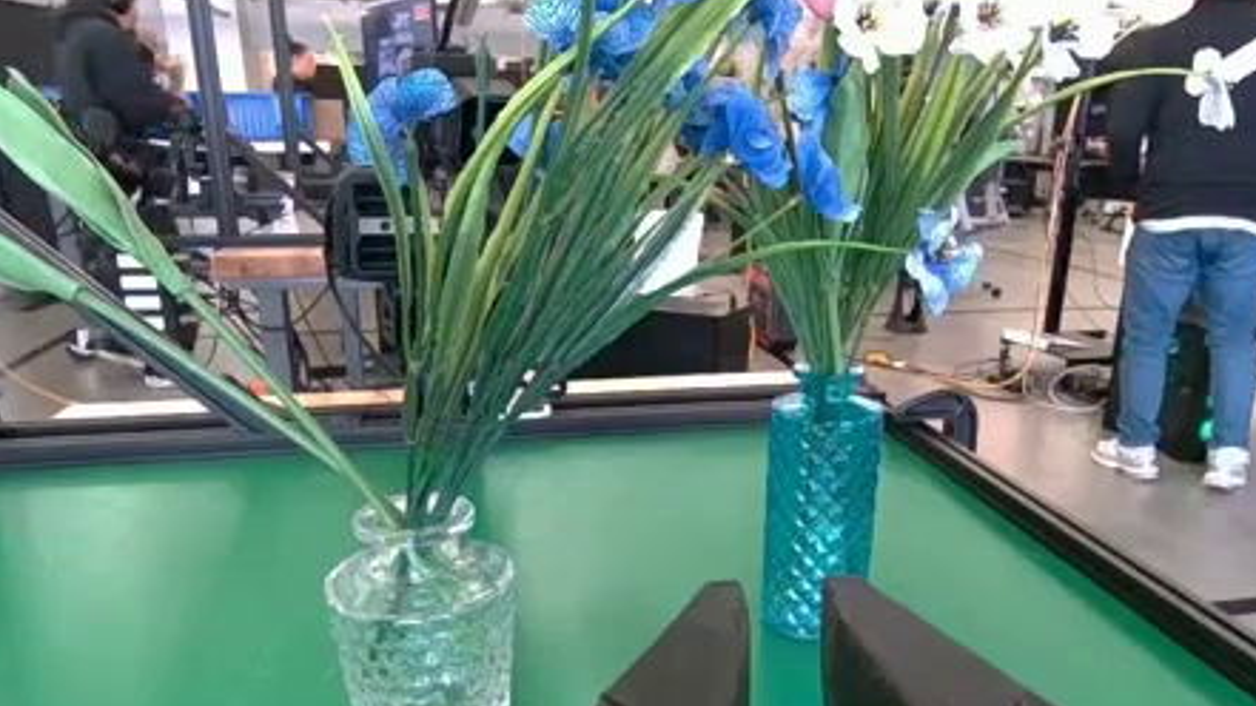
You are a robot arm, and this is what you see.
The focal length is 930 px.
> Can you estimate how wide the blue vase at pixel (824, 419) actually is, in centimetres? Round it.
I'd say 5 cm.
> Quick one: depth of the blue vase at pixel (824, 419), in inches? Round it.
Roughly 16 in.
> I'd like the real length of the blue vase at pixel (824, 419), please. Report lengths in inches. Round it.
I make the blue vase at pixel (824, 419) about 5 in.
